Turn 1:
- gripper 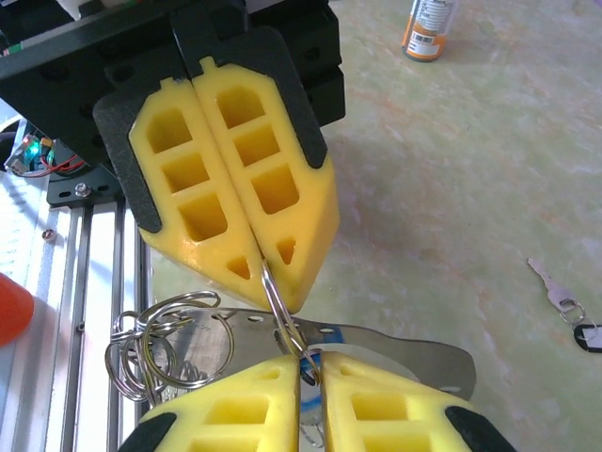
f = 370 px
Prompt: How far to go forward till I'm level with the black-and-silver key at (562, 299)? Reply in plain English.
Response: Along where the gripper points, the separation between its tips and the black-and-silver key at (562, 299) is 0.184 m.

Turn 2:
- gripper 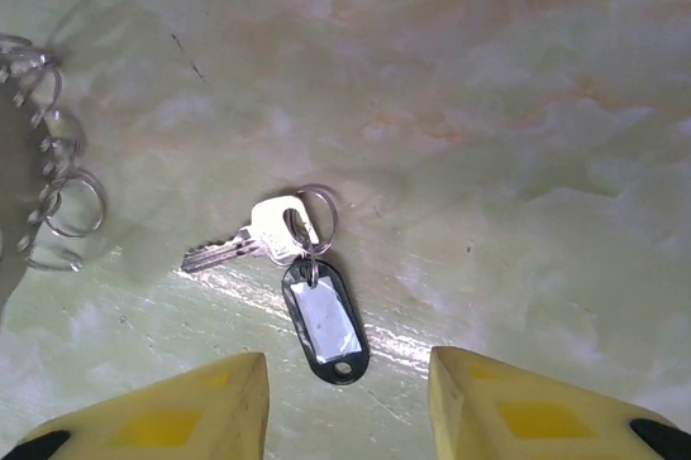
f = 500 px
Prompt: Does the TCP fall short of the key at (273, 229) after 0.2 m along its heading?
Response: nope

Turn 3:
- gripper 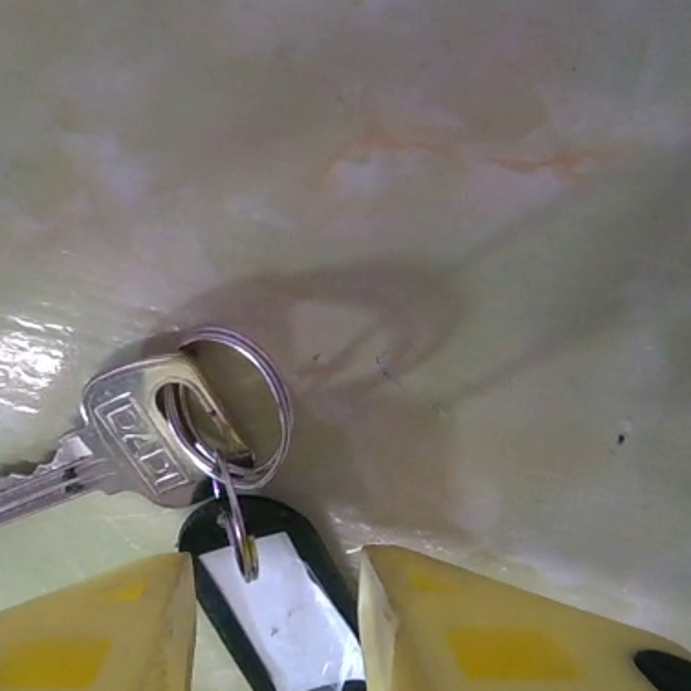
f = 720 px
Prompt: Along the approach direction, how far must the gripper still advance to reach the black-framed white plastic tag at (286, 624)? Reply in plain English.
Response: Along the gripper's pointing direction, the black-framed white plastic tag at (286, 624) lies ahead of the fingertips by 0.008 m.

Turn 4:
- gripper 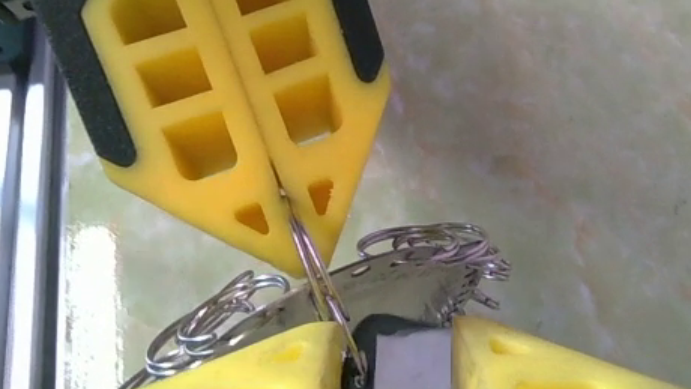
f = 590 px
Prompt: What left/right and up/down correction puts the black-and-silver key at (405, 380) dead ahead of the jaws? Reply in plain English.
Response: Centering the claw on the black-and-silver key at (405, 380) means moving it 0.001 m to the right and 0.001 m down.

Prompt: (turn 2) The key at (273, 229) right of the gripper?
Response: nope

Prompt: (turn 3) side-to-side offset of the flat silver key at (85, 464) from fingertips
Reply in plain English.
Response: Seen from the wrist camera, the flat silver key at (85, 464) is offset from the fingertips by 0.029 m to the left.

